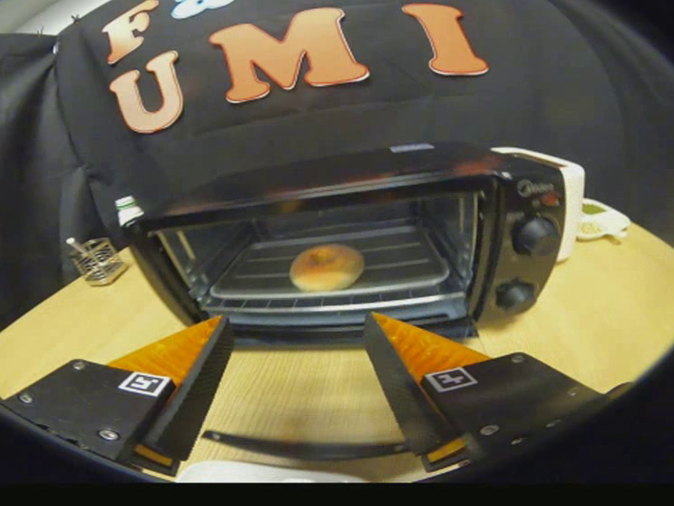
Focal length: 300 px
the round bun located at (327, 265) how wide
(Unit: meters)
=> 0.07m.
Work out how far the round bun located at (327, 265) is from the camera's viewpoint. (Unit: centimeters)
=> 27cm.
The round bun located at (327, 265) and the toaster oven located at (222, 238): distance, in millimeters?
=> 139mm.
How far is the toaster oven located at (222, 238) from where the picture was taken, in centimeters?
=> 34cm.
